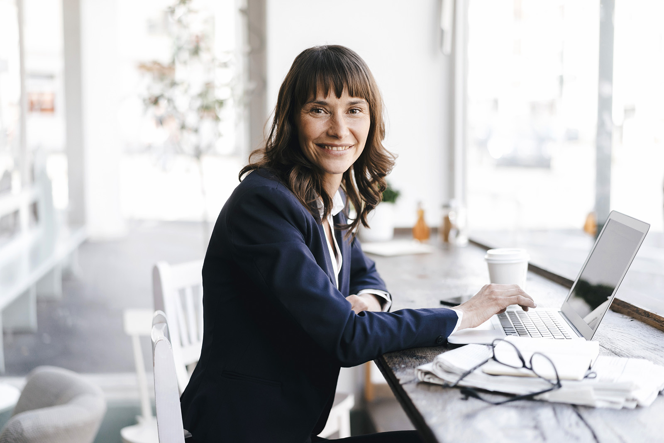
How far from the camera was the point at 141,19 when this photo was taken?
2.69 m

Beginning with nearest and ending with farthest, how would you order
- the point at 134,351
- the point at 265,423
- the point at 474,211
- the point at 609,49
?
1. the point at 265,423
2. the point at 609,49
3. the point at 134,351
4. the point at 474,211

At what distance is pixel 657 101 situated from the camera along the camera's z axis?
229 cm

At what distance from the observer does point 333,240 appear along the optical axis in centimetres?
141

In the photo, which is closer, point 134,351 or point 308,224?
point 308,224

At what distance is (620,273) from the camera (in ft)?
3.63

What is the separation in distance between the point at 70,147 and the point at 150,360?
112cm

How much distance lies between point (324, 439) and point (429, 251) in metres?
1.27

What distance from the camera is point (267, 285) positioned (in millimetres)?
1043

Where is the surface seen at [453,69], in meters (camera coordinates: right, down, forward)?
(0.61, -0.77, 2.86)

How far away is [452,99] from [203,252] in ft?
4.91

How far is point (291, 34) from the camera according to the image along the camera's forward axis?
274 centimetres

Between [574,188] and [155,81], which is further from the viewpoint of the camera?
[574,188]

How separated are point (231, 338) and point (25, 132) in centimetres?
211

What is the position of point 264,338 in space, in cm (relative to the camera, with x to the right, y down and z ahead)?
(-14, 23, 113)

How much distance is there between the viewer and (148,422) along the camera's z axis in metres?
2.25

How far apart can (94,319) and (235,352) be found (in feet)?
6.51

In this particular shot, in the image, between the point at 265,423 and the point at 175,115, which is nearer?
the point at 265,423

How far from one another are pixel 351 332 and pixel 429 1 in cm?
227

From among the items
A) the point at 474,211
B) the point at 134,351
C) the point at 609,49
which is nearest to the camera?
the point at 609,49

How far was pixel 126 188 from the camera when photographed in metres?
2.82

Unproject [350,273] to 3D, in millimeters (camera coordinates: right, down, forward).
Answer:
(49, 141, 1548)

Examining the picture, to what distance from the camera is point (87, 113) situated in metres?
2.76
